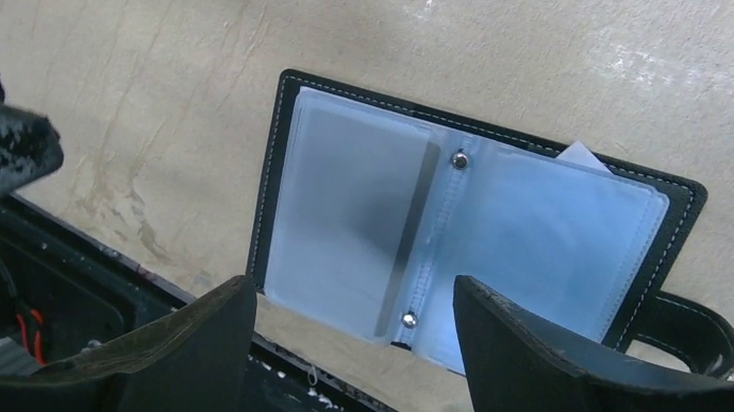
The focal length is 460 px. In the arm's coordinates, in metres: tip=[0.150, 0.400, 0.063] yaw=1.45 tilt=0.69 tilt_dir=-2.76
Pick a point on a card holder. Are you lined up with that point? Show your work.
Card holder: at (417, 195)
Going straight down, the gripper lands at: (392, 254)
Offset right in the image ≈ 0.010 m
Offset up in the image ≈ 0.024 m
Image right, in the arm's axes = (cos(yaw), sin(yaw)) = (cos(1.45), sin(1.45)) = (0.121, 0.993)
Image up, in the arm's axes = (-sin(yaw), cos(yaw)) = (-0.993, 0.121)
Move = offset right · image right + offset up · image up = 0.010 · (0.121, 0.993) + 0.024 · (-0.993, 0.121) = (-0.023, 0.013) m
New position = tip + move = (0.150, 0.400) + (-0.023, 0.013) = (0.127, 0.413) m
Distance to move = √((-0.023)² + 0.013²) = 0.026 m
Lined up (within 0.02 m)? 0.026 ≥ 0.02, so no
